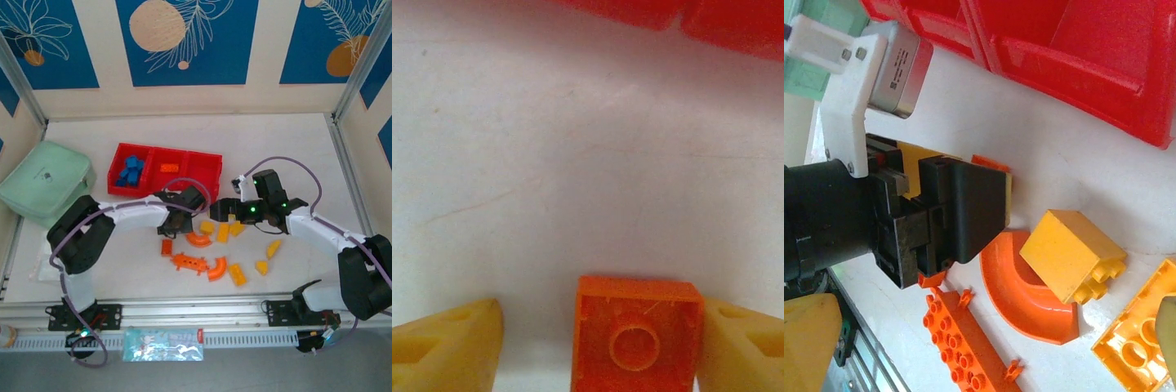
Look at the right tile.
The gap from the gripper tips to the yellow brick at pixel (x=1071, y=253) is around 7.4cm.
